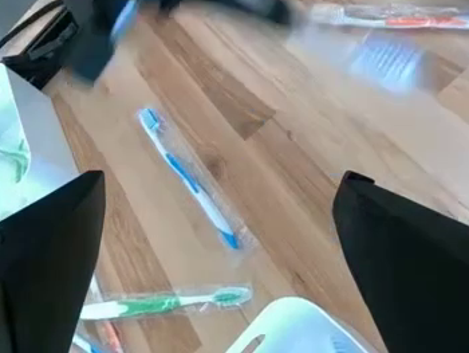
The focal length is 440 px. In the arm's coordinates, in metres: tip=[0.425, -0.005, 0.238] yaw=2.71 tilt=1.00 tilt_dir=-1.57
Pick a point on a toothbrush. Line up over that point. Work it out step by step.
Toothbrush: pixel (148, 116)
Where the gripper would land: (397, 296)
Gap right in the picture ≈ -0.209 m
Gap up in the picture ≈ 0.196 m
Picture right, in the arm's axes = (cos(yaw), sin(yaw)) = (cos(2.71), sin(2.71)) = (-0.908, 0.418)
Picture up, in the arm's axes = (-sin(yaw), cos(yaw)) = (-0.418, -0.908)
Move = gap right * picture right + gap up * picture up = -0.209 * (-0.908, 0.418) + 0.196 * (-0.418, -0.908) = (0.108, -0.265) m
Target = tip + move = (0.425, -0.005) + (0.108, -0.265) = (0.533, -0.270) m
Length of the move = sqrt(0.108^2 + (-0.265)^2) = 0.286 m
Lined up to begin with (within 0.02 m)? 0.286 >= 0.02, so no
